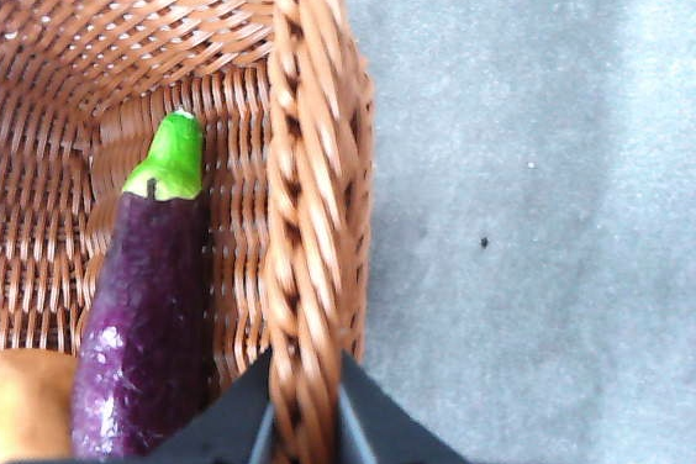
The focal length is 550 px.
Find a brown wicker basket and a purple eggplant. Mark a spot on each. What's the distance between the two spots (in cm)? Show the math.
Brown wicker basket: at (61, 54), depth ≈ 22.4 cm
Purple eggplant: at (137, 384), depth ≈ 16.5 cm
Offset in the image plane ≈ 12.7 cm
Depth offset = 22.4 - 16.5 = 5.9 cm
Straight-line distance = sqrt(offset in the image plane^2 + depth offset^2) = sqrt(12.7^2 + 5.9^2) = 14.0 cm
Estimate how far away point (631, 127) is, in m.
0.190
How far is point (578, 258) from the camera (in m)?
0.190
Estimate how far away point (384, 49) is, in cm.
24.9
